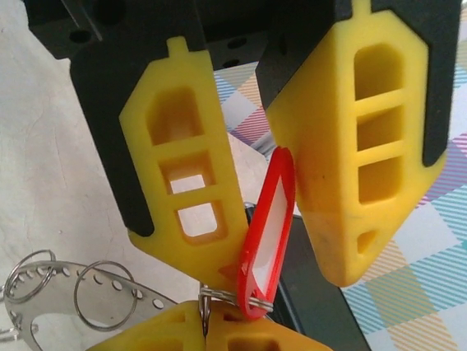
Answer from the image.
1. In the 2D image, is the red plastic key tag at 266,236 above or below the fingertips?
above
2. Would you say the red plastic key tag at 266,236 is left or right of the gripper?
right
